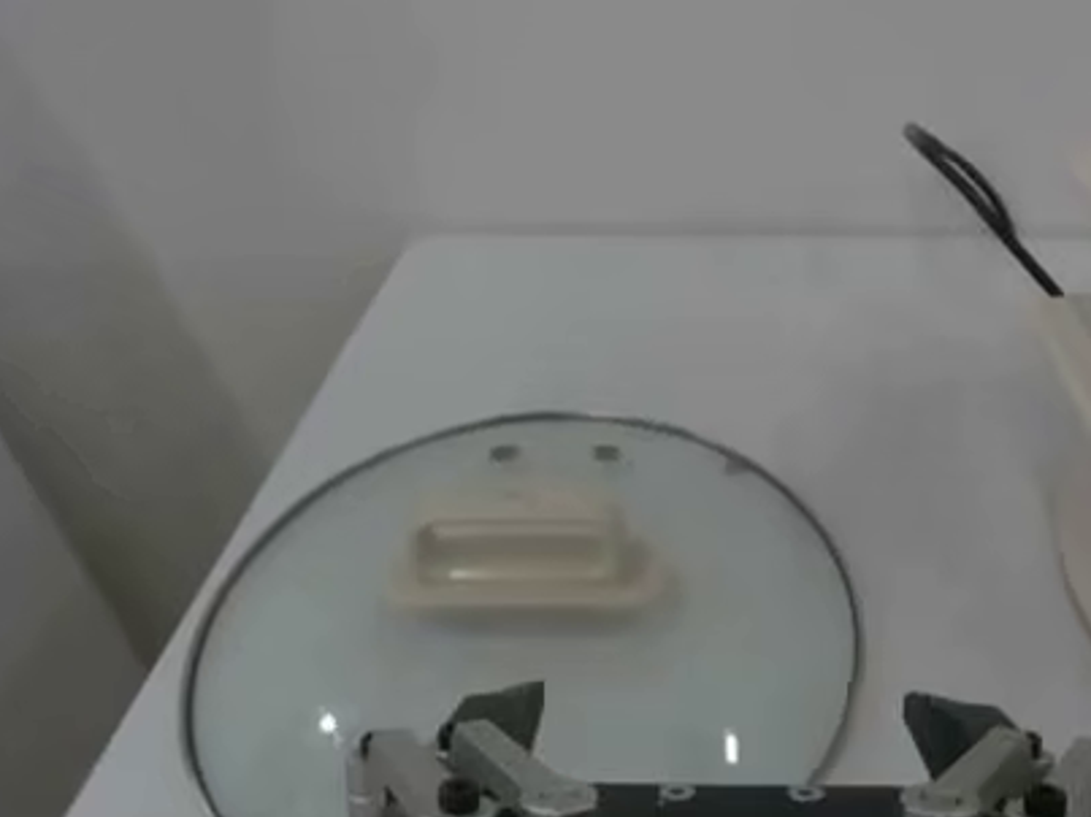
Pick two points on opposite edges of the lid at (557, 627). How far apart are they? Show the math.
Real size: about 27.9 cm
Opposite edges: (184, 747), (829, 541)
Size in the image = sqrt((829 - 184)^2 + (747 - 541)^2) = 677 px
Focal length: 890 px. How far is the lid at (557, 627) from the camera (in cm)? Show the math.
Distance from the camera = focal length * real size / size in the image = 890 * 27.9 / 677 = 36.7 cm
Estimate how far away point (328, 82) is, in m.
0.591
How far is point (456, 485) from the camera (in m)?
0.437
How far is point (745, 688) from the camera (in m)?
0.355
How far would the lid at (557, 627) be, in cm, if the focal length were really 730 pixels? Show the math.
Distance from the camera = focal length * real size / size in the image = 730 * 27.9 / 677 = 30.1 cm
